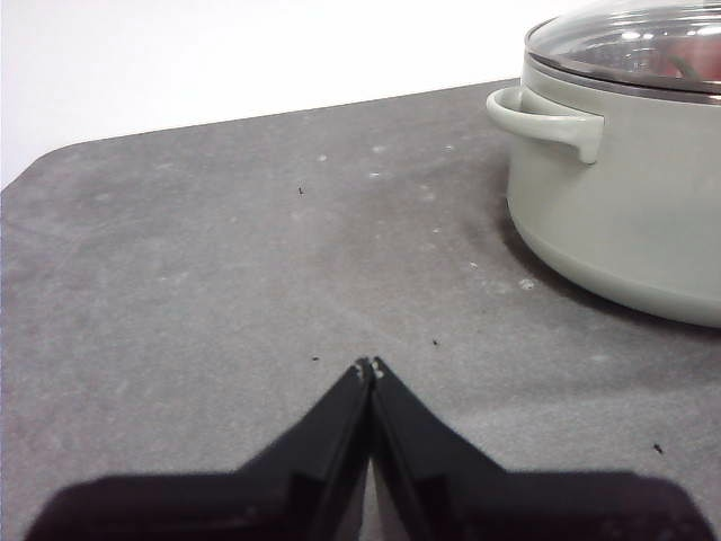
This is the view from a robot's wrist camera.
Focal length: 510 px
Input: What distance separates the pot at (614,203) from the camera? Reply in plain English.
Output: The camera is separated from the pot at (614,203) by 28 centimetres.
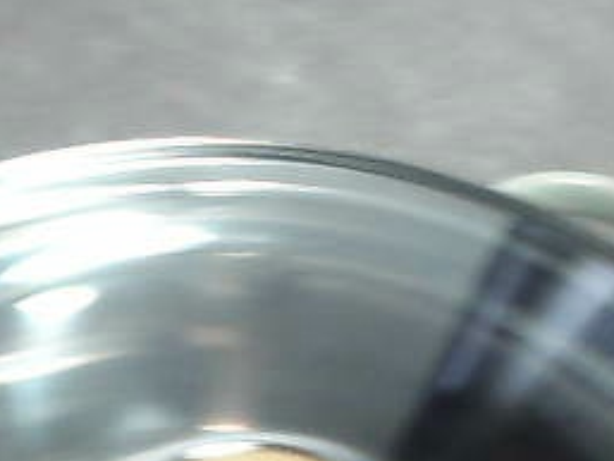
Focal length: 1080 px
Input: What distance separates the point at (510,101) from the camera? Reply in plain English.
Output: The camera is separated from the point at (510,101) by 46 centimetres.
